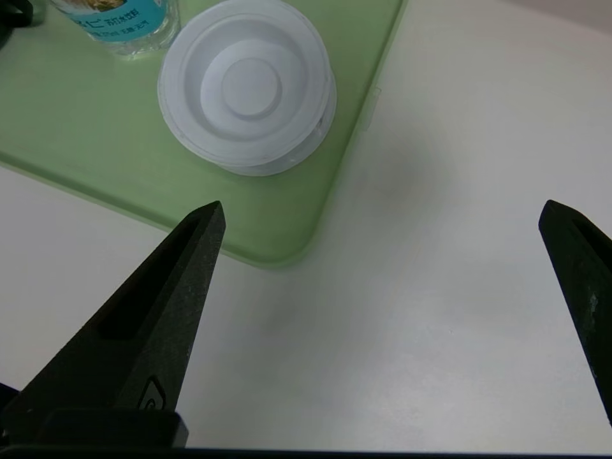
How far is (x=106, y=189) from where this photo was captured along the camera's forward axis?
0.299 meters

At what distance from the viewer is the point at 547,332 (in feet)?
0.813

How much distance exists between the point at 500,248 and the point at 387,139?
102 millimetres

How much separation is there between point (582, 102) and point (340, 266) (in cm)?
19.3

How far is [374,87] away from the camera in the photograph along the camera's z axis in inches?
10.84

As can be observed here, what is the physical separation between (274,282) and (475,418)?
0.510ft

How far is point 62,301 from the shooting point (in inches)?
11.80

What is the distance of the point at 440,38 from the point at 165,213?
221 mm

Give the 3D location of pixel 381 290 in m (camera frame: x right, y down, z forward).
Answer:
(0.050, 0.040, 0.266)

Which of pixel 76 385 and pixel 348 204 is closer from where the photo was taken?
pixel 76 385

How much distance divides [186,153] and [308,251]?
0.354 ft

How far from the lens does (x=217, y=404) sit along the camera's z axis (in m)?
0.278

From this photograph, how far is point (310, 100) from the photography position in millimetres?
247

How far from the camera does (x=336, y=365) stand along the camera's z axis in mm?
267

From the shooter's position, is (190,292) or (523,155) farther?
(523,155)

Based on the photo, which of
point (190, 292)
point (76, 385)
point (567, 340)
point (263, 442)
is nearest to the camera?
point (76, 385)

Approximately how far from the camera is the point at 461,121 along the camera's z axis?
266mm

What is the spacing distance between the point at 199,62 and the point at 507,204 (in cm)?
21.7

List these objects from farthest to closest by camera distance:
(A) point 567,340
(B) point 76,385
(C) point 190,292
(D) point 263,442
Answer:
(D) point 263,442, (A) point 567,340, (C) point 190,292, (B) point 76,385

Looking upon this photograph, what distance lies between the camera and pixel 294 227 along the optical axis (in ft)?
0.908

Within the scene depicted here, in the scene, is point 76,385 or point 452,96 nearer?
point 76,385

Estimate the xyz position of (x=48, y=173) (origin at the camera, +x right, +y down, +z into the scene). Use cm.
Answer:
(-17.9, -3.9, 30.6)

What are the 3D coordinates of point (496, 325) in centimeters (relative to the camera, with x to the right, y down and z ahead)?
(12.2, 6.1, 25.3)
